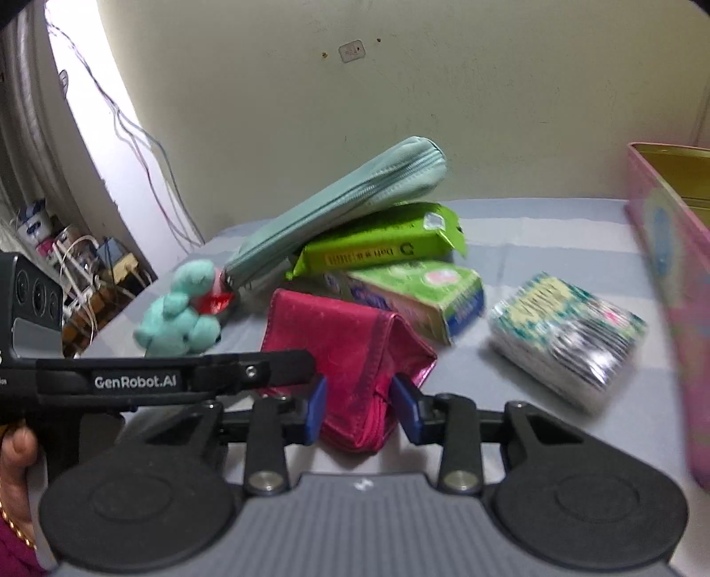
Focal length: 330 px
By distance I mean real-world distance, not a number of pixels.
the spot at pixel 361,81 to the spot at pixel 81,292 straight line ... 74 centimetres
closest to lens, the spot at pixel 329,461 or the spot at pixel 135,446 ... the spot at pixel 135,446
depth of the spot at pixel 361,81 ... 33 centimetres
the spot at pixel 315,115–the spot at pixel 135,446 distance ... 44 centimetres
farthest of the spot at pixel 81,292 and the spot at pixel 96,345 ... the spot at pixel 81,292
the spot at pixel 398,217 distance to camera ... 24 centimetres
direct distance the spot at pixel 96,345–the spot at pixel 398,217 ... 52 centimetres
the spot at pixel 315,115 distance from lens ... 39 centimetres
